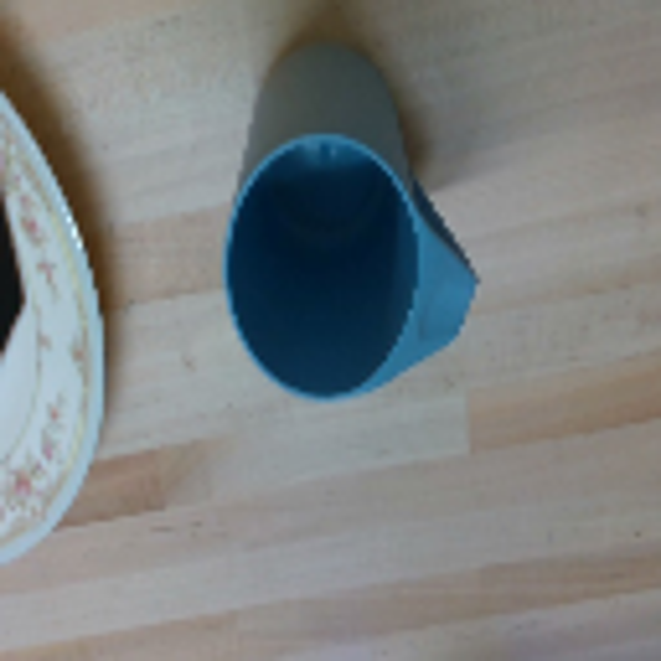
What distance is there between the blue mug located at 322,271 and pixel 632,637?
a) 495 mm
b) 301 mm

b

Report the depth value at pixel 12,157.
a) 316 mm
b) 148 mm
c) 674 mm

a

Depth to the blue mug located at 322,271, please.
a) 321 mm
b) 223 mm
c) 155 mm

a

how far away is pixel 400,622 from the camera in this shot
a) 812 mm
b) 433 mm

b

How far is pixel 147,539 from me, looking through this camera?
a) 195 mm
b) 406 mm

b

